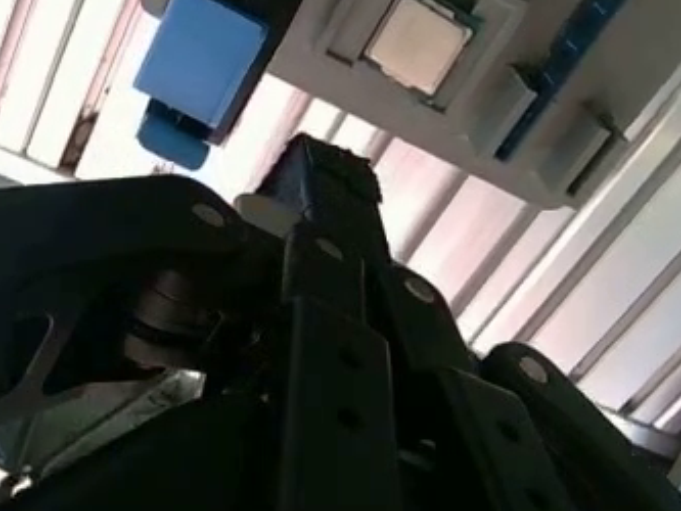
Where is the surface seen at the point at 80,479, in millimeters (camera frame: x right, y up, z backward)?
(-23, -20, -70)

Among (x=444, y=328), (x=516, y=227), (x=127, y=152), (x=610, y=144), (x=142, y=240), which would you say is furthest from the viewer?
(x=516, y=227)

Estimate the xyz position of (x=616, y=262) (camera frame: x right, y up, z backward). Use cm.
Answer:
(13.2, -0.3, -40.3)

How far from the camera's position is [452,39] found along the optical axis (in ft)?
1.042

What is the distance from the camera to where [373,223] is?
14.3cm

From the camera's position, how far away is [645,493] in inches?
4.17

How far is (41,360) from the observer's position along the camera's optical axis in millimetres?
93

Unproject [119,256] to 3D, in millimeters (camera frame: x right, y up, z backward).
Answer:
(-27, 0, -96)

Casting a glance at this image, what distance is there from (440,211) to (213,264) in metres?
0.286

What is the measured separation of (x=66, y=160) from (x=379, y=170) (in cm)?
14.3

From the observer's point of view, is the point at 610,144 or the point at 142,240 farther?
the point at 610,144

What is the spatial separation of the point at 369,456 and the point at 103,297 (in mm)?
42

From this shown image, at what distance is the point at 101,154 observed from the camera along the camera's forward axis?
1.178 ft

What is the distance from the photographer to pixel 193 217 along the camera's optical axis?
0.109 metres

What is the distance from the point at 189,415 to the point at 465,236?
1.042 ft

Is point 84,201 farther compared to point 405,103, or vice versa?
point 405,103

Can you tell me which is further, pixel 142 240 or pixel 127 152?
pixel 127 152

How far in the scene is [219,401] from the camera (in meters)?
0.087

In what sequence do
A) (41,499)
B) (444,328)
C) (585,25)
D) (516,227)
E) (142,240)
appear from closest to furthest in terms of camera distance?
(41,499)
(142,240)
(444,328)
(585,25)
(516,227)

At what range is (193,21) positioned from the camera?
6.64 inches

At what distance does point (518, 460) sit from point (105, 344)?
0.173 feet

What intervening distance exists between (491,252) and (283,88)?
0.426ft

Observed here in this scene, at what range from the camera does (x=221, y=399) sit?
0.088 m
